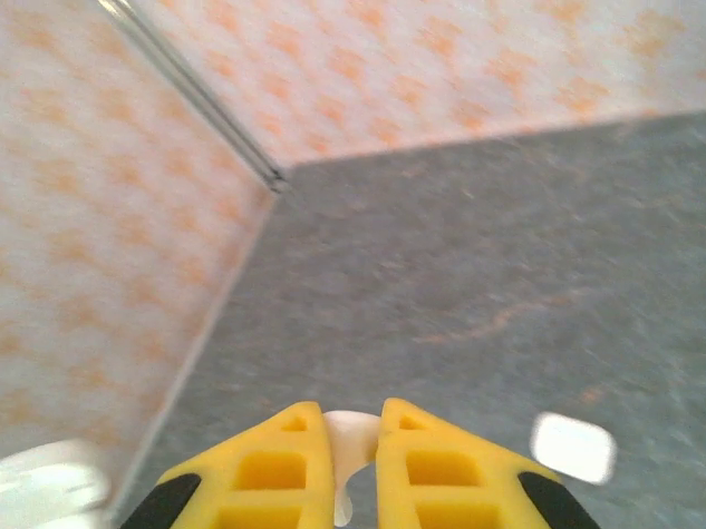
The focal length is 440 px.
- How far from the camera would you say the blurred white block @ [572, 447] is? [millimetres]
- ~351 mm
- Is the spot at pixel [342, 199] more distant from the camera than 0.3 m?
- Yes
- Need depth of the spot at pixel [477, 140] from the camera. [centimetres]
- ~62.7 cm
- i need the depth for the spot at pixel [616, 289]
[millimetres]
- ~420 mm
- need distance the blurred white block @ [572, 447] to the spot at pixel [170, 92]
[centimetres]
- ~75.3 cm
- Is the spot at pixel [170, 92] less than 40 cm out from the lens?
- No
